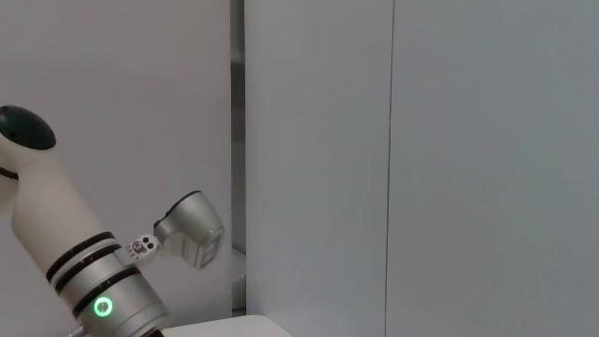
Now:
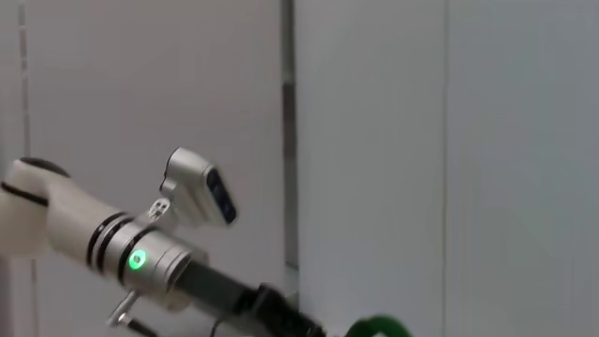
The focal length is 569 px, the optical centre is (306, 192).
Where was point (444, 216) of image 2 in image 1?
[390, 200]
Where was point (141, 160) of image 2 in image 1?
[79, 140]
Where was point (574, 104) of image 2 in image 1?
[516, 87]
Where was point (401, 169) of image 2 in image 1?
[348, 152]
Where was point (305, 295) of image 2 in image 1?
[252, 284]
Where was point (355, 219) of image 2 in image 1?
[302, 203]
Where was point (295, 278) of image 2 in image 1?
[242, 263]
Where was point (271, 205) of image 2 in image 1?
[218, 188]
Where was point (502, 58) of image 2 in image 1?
[447, 40]
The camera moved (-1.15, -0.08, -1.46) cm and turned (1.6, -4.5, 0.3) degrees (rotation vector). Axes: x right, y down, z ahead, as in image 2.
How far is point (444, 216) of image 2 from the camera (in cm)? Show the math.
Match in image 1: (390, 200)
Lens distortion: small
Corrected for the turn = (390, 200) rotated by (-1.6, 4.5, -0.3) degrees = (436, 216)
Shift in x = 436 − 444 = -8 px, too small to triangulate
Estimated depth ≈ 61.5 cm
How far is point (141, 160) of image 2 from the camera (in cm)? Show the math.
Match in image 1: (79, 140)
Lens distortion: small
Corrected for the turn = (79, 140) rotated by (-1.6, 4.5, -0.3) degrees = (130, 158)
Shift in x = 130 − 141 = -11 px
Pixels from centre = 130 − 306 = -176 px
Depth = (focal length × move right − pixels from centre × move ahead) / shift = (569 × (-1.15) − (-176) × (-1.46)) / (-11) = (-654.35 − 256.96) / (-11) = -911.31 / (-11) = 82.8 cm
